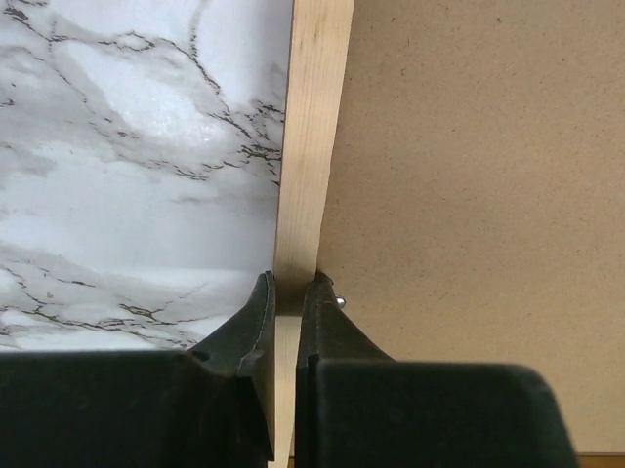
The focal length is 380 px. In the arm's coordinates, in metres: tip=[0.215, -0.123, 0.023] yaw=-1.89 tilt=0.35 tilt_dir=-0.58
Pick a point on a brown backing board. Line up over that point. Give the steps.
Brown backing board: pixel (474, 229)
Spot straight below the gripper: (297, 271)
Gap right in the image ≈ 0.070 m
Gap up in the image ≈ 0.019 m
Image right, in the arm's axes = (cos(yaw), sin(yaw)) = (cos(-1.89), sin(-1.89)) = (-0.314, -0.949)
Image up, in the arm's axes = (-sin(yaw), cos(yaw)) = (0.949, -0.314)
Move = gap right × image right + gap up × image up = 0.070 × (-0.314, -0.949) + 0.019 × (0.949, -0.314) = (-0.004, -0.072) m
Goal = tip + move = (0.215, -0.123) + (-0.004, -0.072) = (0.211, -0.195) m
Length of the move = √((-0.004)² + (-0.072)²) = 0.072 m
Already lined up (within 0.02 m)? 0.072 ≥ 0.02, so no
